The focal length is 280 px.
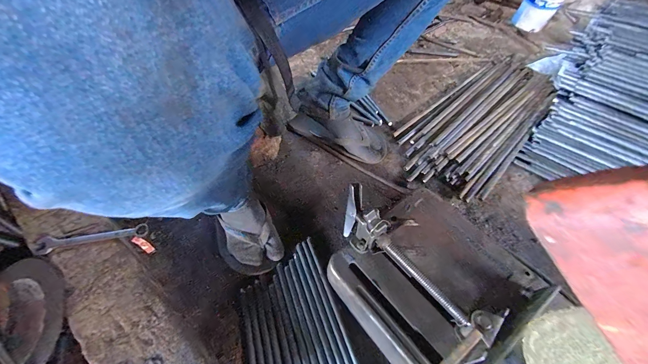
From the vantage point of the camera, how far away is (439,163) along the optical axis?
652 millimetres

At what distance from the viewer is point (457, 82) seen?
84.3 cm

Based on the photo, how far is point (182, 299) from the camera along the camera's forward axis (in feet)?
1.646

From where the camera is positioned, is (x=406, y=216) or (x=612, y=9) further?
(x=612, y=9)

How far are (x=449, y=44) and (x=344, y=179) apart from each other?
0.686 meters

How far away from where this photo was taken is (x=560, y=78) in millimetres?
791

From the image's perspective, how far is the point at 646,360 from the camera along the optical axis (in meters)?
0.113

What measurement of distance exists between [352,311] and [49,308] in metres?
0.494

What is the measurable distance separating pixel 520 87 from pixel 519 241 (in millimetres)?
513

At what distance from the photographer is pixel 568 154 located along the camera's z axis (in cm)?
65.1

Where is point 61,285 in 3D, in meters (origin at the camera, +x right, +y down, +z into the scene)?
(-0.440, 0.174, 0.460)

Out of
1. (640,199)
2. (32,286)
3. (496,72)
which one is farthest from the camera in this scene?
(496,72)

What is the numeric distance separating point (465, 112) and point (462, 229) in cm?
40.1

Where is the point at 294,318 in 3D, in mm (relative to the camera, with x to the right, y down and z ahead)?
(-51, 236, 473)

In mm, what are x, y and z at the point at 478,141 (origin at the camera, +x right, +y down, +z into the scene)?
(378, -99, 675)

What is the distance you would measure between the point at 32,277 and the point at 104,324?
177 millimetres

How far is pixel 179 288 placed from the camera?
0.514 m

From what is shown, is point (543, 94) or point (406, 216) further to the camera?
point (543, 94)

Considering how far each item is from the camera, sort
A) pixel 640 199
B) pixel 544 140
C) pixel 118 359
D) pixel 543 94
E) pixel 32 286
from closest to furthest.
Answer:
pixel 640 199 < pixel 118 359 < pixel 32 286 < pixel 544 140 < pixel 543 94

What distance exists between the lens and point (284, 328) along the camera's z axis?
1.524 ft

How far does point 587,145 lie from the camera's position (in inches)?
25.29

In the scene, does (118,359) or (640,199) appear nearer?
(640,199)

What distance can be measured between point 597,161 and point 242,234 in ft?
2.609
